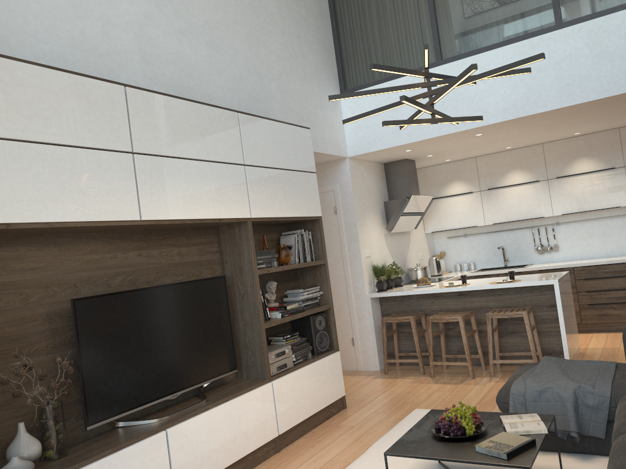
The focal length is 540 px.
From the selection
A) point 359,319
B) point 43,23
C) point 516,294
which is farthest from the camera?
point 359,319

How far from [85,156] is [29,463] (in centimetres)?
150

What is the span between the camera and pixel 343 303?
619 cm

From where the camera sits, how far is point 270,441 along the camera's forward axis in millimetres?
3809

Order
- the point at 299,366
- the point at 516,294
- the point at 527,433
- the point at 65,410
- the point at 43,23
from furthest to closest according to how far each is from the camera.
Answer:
the point at 516,294
the point at 299,366
the point at 43,23
the point at 65,410
the point at 527,433

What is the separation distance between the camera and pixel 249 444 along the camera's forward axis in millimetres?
3600

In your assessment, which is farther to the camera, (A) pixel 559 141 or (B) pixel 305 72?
(A) pixel 559 141

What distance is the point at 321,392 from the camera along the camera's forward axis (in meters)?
4.40

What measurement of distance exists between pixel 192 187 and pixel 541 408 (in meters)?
2.52

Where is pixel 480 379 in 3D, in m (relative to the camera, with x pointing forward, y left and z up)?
(5.10, -1.57, -1.37)

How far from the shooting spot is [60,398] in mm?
2888

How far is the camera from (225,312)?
152 inches

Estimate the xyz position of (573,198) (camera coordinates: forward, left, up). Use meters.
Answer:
(6.78, -3.25, 0.45)

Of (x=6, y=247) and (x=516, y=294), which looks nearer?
(x=6, y=247)

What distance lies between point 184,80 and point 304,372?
2.40 meters

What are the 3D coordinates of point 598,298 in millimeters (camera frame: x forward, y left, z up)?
(6437, -3393, -759)

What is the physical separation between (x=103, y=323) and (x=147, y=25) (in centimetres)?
209

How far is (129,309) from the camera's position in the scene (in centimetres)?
317

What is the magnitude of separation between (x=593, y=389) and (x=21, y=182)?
10.6 ft

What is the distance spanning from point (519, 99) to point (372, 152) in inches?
62.9

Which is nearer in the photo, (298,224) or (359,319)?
(298,224)

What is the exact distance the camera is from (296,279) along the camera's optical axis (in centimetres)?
489

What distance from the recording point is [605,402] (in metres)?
3.06
